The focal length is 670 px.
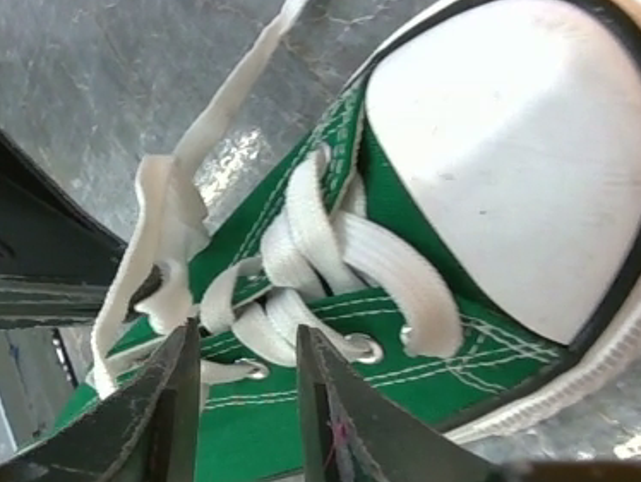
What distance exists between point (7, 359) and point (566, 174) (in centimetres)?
41.6

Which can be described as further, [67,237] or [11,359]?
[11,359]

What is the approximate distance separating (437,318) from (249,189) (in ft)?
0.404

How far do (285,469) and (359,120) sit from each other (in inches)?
4.42

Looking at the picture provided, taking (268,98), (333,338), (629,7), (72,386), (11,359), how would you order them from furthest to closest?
(11,359) → (72,386) → (268,98) → (333,338) → (629,7)

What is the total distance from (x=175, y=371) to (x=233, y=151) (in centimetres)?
14.6

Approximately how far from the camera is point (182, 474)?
0.342 feet

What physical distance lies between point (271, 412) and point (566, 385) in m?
0.082

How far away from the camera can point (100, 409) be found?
96 millimetres

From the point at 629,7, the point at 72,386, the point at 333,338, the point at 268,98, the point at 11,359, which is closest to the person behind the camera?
the point at 629,7

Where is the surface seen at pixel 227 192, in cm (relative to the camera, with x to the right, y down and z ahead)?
(-3.6, -1.8, 25.4)

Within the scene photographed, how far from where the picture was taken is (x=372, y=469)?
0.241 ft

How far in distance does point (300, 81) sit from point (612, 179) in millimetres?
123

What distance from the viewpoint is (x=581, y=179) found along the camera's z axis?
0.398ft

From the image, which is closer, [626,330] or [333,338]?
[626,330]

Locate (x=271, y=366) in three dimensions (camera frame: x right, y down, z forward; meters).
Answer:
(-0.013, 0.033, 0.178)

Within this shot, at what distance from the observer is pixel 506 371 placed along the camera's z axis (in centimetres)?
14.6

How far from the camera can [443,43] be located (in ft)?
0.443

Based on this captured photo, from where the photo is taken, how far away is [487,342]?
0.142 meters

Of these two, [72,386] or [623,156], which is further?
[72,386]

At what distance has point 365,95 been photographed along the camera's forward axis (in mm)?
150

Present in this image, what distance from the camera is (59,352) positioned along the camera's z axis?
382 mm

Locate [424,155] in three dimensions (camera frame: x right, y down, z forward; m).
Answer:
(0.021, -0.017, 0.139)
